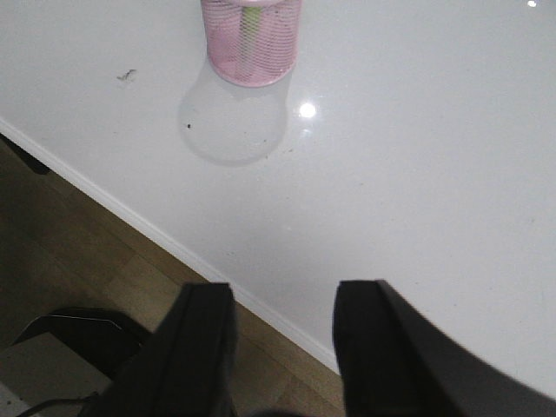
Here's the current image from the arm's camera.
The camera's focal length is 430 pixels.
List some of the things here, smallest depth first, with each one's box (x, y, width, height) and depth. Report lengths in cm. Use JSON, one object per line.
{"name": "green pen", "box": [237, 7, 25, 70], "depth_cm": 30.3}
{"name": "pink mesh cup", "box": [202, 0, 99, 87], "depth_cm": 32.7}

